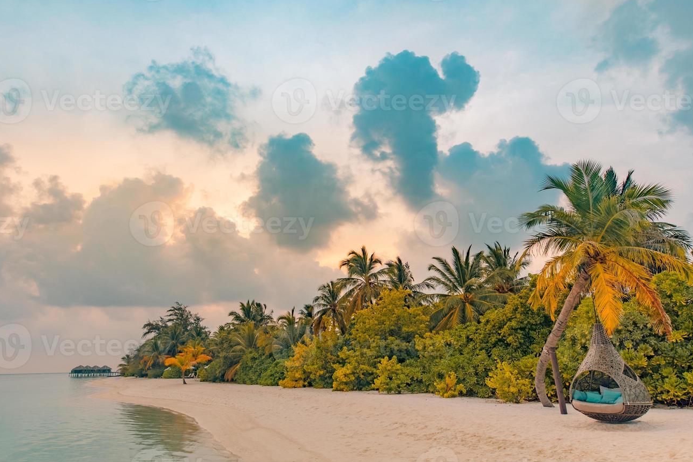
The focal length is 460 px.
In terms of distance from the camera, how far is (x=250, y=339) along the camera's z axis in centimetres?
4603

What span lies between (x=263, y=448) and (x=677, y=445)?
1157cm

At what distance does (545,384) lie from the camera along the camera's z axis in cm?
1797

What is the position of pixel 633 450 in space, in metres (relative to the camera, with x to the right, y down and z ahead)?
(5.93, 4.55, 9.65)

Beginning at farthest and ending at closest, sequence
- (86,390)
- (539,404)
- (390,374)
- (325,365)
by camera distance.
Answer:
(86,390) → (325,365) → (390,374) → (539,404)

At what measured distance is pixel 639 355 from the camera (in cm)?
1532

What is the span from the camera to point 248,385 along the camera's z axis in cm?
4031

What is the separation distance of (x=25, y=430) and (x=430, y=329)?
2585 cm

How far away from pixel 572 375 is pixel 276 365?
26909 mm

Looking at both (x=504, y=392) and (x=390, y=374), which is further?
(x=390, y=374)

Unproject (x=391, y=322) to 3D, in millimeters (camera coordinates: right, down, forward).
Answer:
(2805, 5793, 28898)

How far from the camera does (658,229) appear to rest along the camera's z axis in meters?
22.3

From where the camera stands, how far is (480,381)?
20.7 m

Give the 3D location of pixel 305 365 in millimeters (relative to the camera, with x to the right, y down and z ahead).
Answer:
(-2926, 9653, 32623)

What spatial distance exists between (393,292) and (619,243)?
17.2m

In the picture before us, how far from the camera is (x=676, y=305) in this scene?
1586 cm

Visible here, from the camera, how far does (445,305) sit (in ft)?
110

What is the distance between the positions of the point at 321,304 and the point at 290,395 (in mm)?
13230

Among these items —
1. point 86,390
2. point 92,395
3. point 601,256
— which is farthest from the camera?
point 86,390

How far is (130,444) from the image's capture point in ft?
59.3

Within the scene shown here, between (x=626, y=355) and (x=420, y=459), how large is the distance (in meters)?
8.60

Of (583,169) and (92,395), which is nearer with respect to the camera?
(583,169)

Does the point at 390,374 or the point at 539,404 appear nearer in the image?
the point at 539,404
